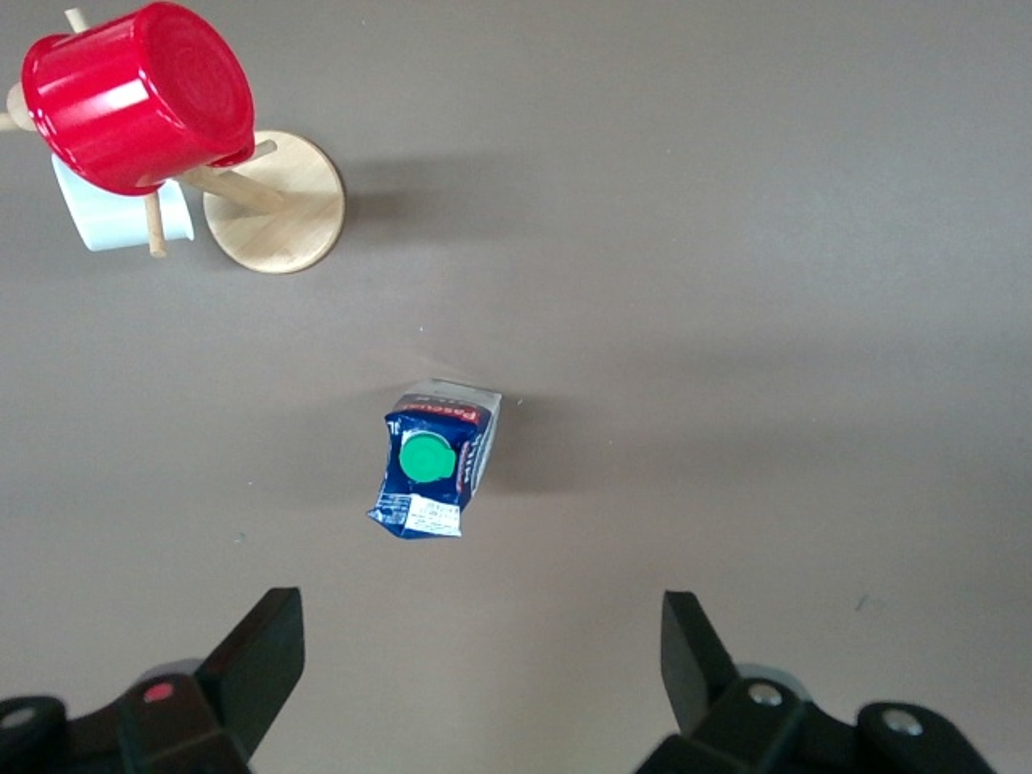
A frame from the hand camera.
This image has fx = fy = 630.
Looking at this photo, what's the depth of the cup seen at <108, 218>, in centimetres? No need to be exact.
40 centimetres.

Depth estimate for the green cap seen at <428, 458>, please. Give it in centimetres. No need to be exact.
40 centimetres.

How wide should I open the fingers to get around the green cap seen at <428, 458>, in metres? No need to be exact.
0.04 metres.

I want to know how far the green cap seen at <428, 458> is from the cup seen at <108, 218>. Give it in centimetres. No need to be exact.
26 centimetres.

